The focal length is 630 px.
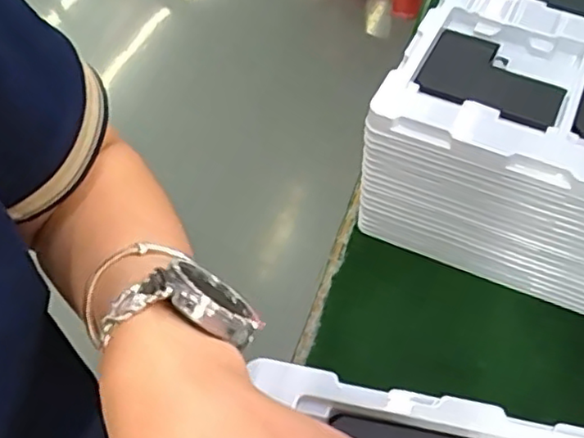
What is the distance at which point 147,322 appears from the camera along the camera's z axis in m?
0.245

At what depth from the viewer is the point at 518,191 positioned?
34.9cm

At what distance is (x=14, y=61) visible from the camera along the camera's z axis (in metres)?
0.281

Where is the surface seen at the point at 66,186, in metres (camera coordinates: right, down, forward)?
(-0.109, -0.016, 0.323)

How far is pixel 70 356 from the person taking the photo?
0.377 meters

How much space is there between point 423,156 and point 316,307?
12.0 centimetres

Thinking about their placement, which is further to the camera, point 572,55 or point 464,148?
point 572,55

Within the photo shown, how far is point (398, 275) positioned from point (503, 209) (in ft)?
0.320

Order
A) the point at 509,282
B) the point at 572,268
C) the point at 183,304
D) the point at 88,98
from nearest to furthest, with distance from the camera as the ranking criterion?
the point at 183,304
the point at 88,98
the point at 572,268
the point at 509,282

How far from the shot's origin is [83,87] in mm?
326

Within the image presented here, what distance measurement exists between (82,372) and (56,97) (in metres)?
0.161

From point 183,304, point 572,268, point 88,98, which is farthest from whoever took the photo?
point 572,268

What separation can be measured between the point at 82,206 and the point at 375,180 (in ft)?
0.569

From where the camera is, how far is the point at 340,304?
1.471 ft

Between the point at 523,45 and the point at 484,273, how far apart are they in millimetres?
157

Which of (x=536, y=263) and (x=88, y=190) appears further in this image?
(x=536, y=263)

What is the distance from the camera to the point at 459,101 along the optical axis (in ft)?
1.224

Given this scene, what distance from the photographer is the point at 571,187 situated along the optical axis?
331 mm

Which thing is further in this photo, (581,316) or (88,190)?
(581,316)

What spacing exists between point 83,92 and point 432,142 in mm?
186

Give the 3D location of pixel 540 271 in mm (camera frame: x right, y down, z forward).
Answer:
(160, 34, 388)

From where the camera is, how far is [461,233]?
39.7 centimetres

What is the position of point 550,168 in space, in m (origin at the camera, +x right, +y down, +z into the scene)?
(0.142, -0.028, 0.334)
